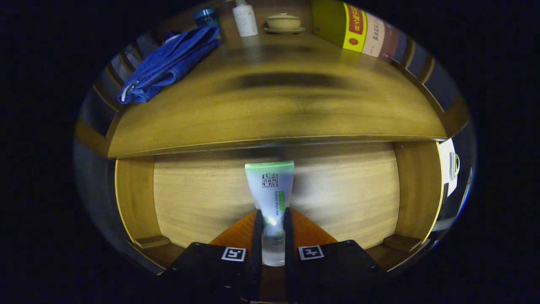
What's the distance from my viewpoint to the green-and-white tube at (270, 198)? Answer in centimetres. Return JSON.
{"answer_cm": 11.7}
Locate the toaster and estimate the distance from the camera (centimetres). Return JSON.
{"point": null, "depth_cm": null}
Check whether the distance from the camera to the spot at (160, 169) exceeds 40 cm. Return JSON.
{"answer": false}
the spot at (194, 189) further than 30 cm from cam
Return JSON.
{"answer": false}
